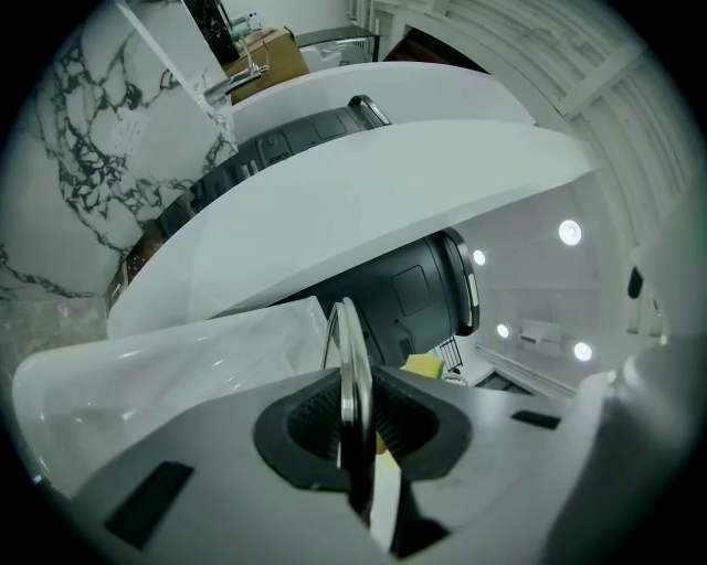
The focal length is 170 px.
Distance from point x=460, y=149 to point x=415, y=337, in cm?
60.0 centimetres.
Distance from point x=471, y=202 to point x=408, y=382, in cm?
33.2 centimetres.
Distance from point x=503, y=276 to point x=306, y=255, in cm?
497.6 centimetres.
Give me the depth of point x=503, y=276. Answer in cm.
340.5 centimetres.
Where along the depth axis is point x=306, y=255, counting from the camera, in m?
0.252 metres.
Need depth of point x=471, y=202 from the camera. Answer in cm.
25.9 centimetres.
